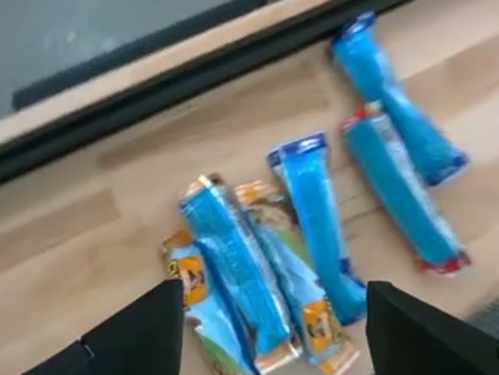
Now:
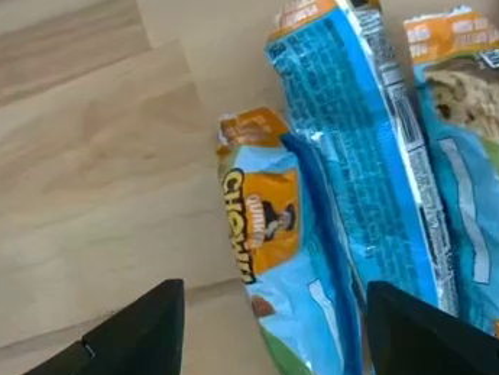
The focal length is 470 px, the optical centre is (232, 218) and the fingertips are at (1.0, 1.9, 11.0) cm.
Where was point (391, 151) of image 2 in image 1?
[240, 241]
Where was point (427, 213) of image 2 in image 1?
[262, 266]
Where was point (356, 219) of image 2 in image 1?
[231, 274]
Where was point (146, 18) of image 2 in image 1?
[118, 200]
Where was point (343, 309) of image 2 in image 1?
[234, 319]
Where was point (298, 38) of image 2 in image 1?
[192, 200]
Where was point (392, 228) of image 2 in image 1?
[248, 275]
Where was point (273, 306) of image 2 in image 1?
[201, 321]
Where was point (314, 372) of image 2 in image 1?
[227, 352]
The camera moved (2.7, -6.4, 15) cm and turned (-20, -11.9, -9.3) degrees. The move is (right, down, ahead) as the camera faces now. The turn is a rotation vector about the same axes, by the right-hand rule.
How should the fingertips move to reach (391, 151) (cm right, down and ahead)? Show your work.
In image 1: (240, 241)
Lens distortion: small
Corrected for the turn = (240, 241) rotated by (20, 11.9, 9.3) degrees = (353, 81)
Disparity in y = 81 - 151 = -70 px
Pixels from centre = 81 - 218 = -137 px
Depth = (focal length × move down - pixels from centre × move ahead) / disparity = (470 × (-6.4) - (-137) × 15) / (-70) = (-3008 - (-2055)) / (-70) = -953 / (-70) = 13.6 cm
Right of the camera = (x - centre x) × depth / focal length = (391 - 232) × 13.6 / 470 = 4.6 cm
Down from the camera = (y - centre y) × depth / focal length = (151 - 218) × 13.6 / 470 = -1.9 cm
Offset = (right, down, depth) - fingertips = (4.6, -1.9, 13.6) - (1.0, 1.9, 11.0) = (3.6, -3.8, 2.6) cm
Between the fingers? no
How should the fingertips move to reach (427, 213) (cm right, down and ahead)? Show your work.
In image 1: (262, 266)
Lens distortion: small
Corrected for the turn = (262, 266) rotated by (20, 11.9, 9.3) degrees = (371, 111)
Disparity in y = 111 - 213 = -102 px
Pixels from centre = 111 - 218 = -107 px
Depth = (focal length × move down - pixels from centre × move ahead) / disparity = (470 × (-6.4) - (-107) × 15) / (-102) = (-3008 - (-1605)) / (-102) = -1403 / (-102) = 13.8 cm
Right of the camera = (x - centre x) × depth / focal length = (427 - 232) × 13.8 / 470 = 5.7 cm
Down from the camera = (y - centre y) × depth / focal length = (213 - 218) × 13.8 / 470 = -0.1 cm
Offset = (right, down, depth) - fingertips = (5.7, -0.1, 13.8) - (1.0, 1.9, 11.0) = (4.7, -2.0, 2.8) cm
Between the fingers? no
